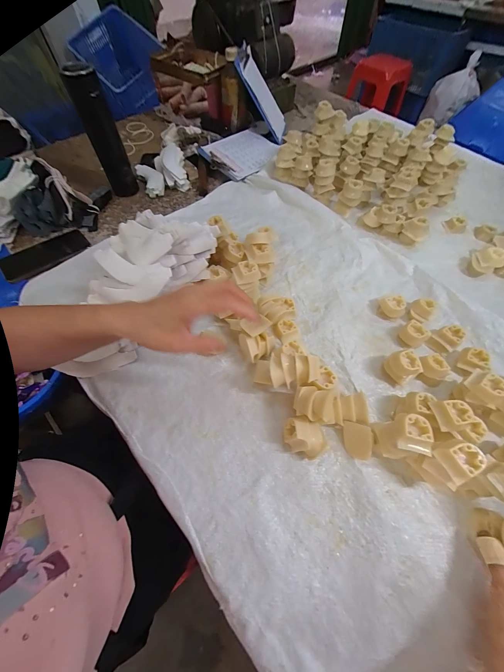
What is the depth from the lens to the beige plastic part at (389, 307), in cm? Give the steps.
Opposite edges: (376, 307), (406, 307)
Physical size across the line of sight ~ 5.4 cm
Apparent size = 406 - 376 = 30 px
Focal length ~ 250 px
Distance = focal length * physical size / apparent size = 250 * 5.4 / 30 = 45.0 cm
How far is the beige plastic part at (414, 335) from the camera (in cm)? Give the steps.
Opposite edges: (421, 323), (402, 344)
Physical size across the line of sight ~ 4.8 cm
Apparent size = sqrt((421 - 402)**2 + (344 - 323)**2) = 28 px
Distance = focal length * physical size / apparent size = 250 * 4.8 / 28 = 42.9 cm
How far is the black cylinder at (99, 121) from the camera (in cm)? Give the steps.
Opposite edges: (73, 62), (132, 195)
Physical size across the line of sight ~ 31.1 cm
Apparent size = sqrt((132 - 73)**2 + (195 - 62)**2) = 145 px
Distance = focal length * physical size / apparent size = 250 * 31.1 / 145 = 53.6 cm
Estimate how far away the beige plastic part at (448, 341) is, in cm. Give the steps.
Opposite edges: (427, 339), (463, 339)
Physical size across the line of sight ~ 6.2 cm
Apparent size = 463 - 427 = 36 px
Distance = focal length * physical size / apparent size = 250 * 6.2 / 36 = 43.1 cm
